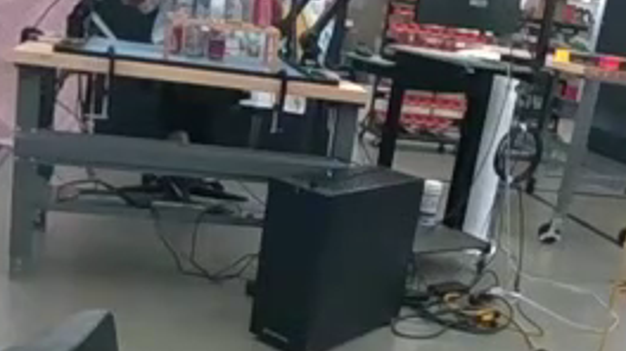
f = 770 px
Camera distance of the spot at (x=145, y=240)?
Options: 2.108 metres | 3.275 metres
3.275 metres
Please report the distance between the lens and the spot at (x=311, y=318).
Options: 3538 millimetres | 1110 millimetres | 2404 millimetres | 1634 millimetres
2404 millimetres
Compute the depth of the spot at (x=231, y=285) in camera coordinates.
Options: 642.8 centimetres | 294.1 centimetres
294.1 centimetres
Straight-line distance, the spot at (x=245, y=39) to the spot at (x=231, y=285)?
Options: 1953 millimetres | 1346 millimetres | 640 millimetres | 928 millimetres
928 millimetres
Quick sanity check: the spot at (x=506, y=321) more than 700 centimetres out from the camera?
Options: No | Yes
No
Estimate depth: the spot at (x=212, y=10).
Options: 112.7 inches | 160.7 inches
112.7 inches
